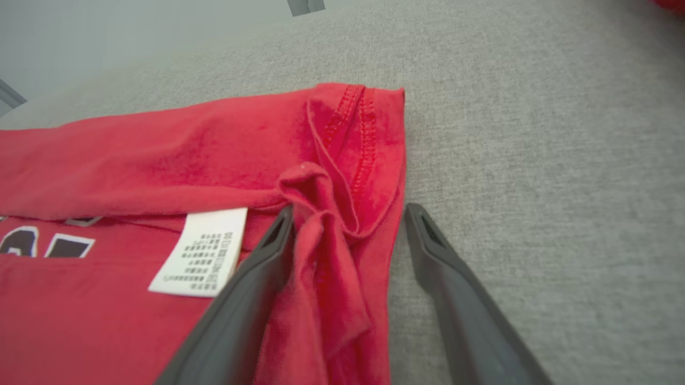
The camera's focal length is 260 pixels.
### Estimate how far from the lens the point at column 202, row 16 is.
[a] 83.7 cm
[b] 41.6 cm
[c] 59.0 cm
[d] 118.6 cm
[c]

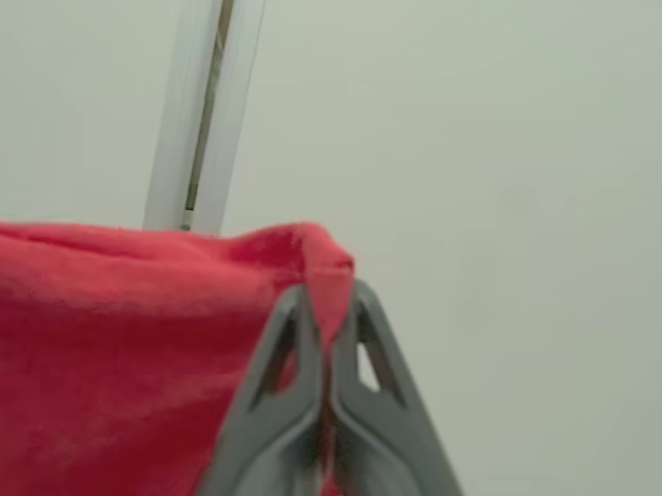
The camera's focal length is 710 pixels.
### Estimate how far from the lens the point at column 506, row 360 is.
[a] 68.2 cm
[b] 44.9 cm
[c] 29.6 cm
[a]

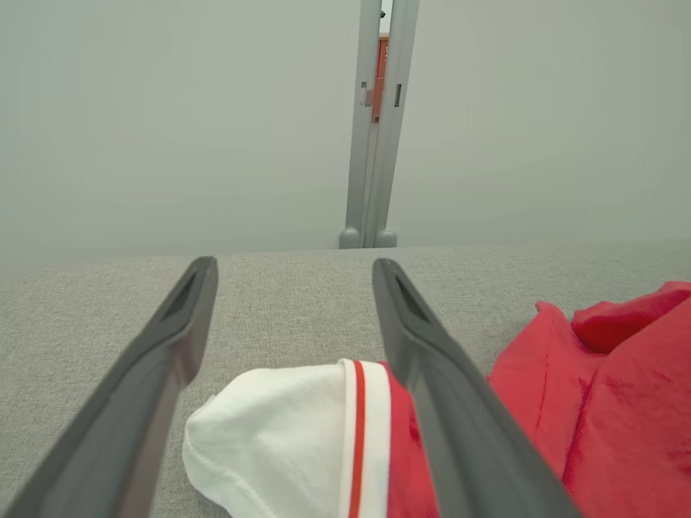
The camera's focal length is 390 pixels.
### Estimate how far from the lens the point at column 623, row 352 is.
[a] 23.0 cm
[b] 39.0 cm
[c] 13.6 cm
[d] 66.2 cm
[a]

